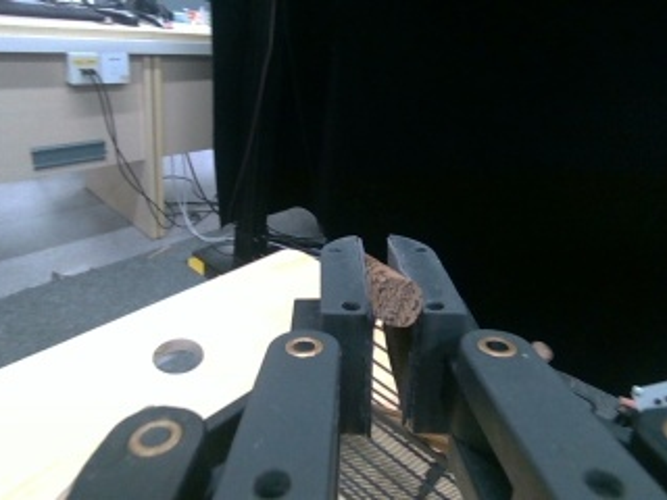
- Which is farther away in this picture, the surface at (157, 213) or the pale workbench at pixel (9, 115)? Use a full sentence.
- Of the surface at (157, 213) and the pale workbench at pixel (9, 115), the one sitting further away is the surface at (157, 213).
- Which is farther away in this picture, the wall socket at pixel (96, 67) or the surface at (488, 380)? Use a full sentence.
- Of the wall socket at pixel (96, 67) and the surface at (488, 380), the one sitting further away is the wall socket at pixel (96, 67).
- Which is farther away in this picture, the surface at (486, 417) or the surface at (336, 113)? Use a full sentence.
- Of the surface at (486, 417) and the surface at (336, 113), the one sitting further away is the surface at (336, 113).
